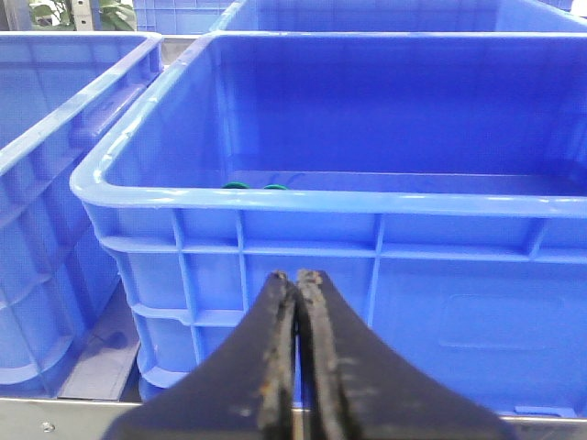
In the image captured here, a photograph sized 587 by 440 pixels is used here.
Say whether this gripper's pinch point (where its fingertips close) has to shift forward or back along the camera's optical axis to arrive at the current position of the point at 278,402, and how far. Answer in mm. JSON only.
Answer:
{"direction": "back", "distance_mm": 57}

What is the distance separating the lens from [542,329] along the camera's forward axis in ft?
0.783

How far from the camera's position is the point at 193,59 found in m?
0.379

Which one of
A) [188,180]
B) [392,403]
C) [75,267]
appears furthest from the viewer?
[188,180]

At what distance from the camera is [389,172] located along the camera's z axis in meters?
0.528

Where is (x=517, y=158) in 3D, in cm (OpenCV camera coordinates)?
(25.1, -4.9, 51.2)

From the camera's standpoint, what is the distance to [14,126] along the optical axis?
0.489 meters

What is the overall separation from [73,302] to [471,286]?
0.245 metres

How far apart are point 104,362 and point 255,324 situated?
25.4cm

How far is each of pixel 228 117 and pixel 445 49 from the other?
0.767 ft

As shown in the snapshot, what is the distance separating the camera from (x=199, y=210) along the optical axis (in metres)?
0.202

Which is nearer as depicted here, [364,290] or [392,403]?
[392,403]

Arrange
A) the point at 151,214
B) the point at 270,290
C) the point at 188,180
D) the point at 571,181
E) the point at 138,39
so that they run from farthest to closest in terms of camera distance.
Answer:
1. the point at 571,181
2. the point at 138,39
3. the point at 188,180
4. the point at 151,214
5. the point at 270,290

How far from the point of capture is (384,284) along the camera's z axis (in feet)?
0.733

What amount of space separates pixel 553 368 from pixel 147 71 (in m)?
0.385

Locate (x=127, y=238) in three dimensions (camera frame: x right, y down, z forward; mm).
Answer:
(-79, 18, 216)

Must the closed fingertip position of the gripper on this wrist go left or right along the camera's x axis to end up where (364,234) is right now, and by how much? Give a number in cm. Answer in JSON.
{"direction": "right", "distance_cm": 3.3}

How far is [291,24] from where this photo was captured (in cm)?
73.8

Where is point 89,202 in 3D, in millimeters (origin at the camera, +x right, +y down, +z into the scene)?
(-90, 0, 199)

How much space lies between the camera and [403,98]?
479mm

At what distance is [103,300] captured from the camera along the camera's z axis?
33.7 centimetres

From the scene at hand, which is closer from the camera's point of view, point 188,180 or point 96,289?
point 96,289

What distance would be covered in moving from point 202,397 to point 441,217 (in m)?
0.160

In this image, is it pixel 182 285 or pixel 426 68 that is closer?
pixel 182 285

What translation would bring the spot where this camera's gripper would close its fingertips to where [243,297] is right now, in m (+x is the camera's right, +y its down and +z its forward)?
(-0.025, 0.016, 0.115)

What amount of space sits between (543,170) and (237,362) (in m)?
0.541

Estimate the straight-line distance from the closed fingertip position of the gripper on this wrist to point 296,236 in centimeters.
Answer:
9.5
